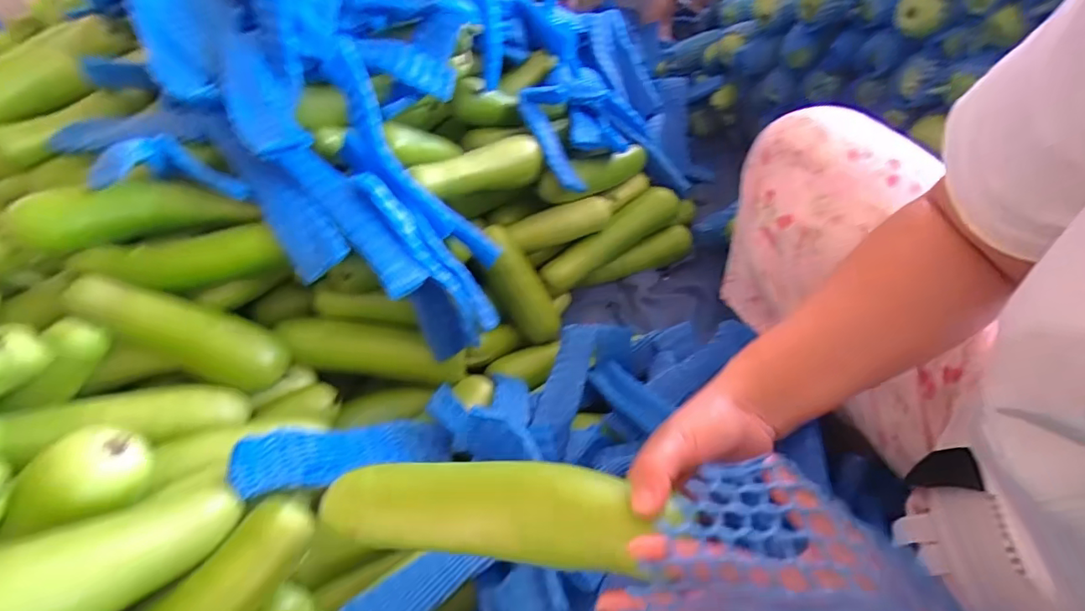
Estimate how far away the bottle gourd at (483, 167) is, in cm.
72.9
